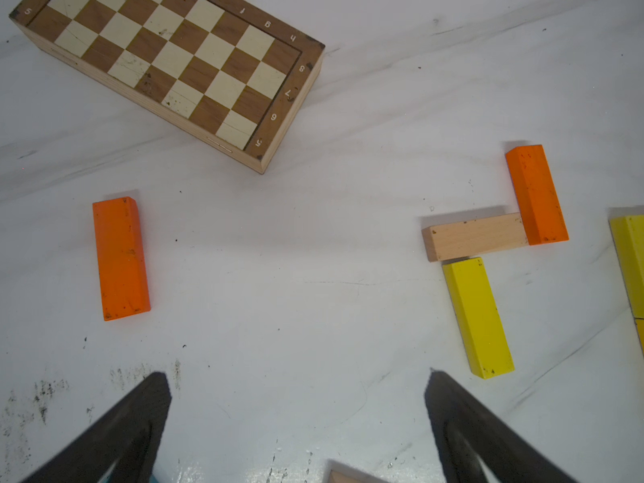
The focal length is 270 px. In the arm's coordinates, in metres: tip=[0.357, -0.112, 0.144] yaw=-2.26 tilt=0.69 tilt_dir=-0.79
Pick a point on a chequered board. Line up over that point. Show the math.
Chequered board: at (180, 49)
Going straight down, the gripper lands at: (286, 336)
Gap right in the image ~ -0.094 m
Gap up in the image ~ 0.224 m
Image right, in the arm's axes = (cos(yaw), sin(yaw)) = (cos(-2.26), sin(-2.26)) = (-0.636, -0.772)
Image up, in the arm's axes = (-sin(yaw), cos(yaw)) = (0.772, -0.636)
Move = gap right * image right + gap up * image up = -0.094 * (-0.636, -0.772) + 0.224 * (0.772, -0.636) = (0.233, -0.070) m
New position = tip + move = (0.357, -0.112) + (0.233, -0.070) = (0.590, -0.182) m
Distance to move = sqrt(0.233**2 + (-0.070)**2) = 0.243 m
Lined up to begin with (within 0.02 m)? 0.243 >= 0.02, so no
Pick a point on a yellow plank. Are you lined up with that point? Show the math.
Yellow plank: at (489, 356)
Going straight down, the gripper lands at: (286, 336)
Gap right in the image ~ 0.164 m
Gap up in the image ~ -0.014 m
Image right, in the arm's axes = (cos(yaw), sin(yaw)) = (cos(-2.26), sin(-2.26)) = (-0.636, -0.772)
Image up, in the arm's axes = (-sin(yaw), cos(yaw)) = (0.772, -0.636)
Move = gap right * image right + gap up * image up = 0.164 * (-0.636, -0.772) + (-0.014) * (0.772, -0.636) = (-0.115, -0.118) m
New position = tip + move = (0.357, -0.112) + (-0.115, -0.118) = (0.242, -0.230) m
Distance to move = sqrt((-0.115)**2 + (-0.118)**2) = 0.165 m
Lined up (within 0.02 m)? 0.165 >= 0.02, so no
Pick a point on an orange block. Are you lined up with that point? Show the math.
Orange block: at (116, 213)
Going straight down, the gripper lands at: (286, 336)
Gap right in the image ~ -0.138 m
Gap up in the image ~ 0.091 m
Image right, in the arm's axes = (cos(yaw), sin(yaw)) = (cos(-2.26), sin(-2.26)) = (-0.636, -0.772)
Image up, in the arm's axes = (-sin(yaw), cos(yaw)) = (0.772, -0.636)
Move = gap right * image right + gap up * image up = -0.138 * (-0.636, -0.772) + 0.091 * (0.772, -0.636) = (0.158, 0.049) m
New position = tip + move = (0.357, -0.112) + (0.158, 0.049) = (0.515, -0.063) m
Distance to move = sqrt(0.158**2 + 0.049**2) = 0.165 m
Lined up (within 0.02 m)? 0.165 >= 0.02, so no
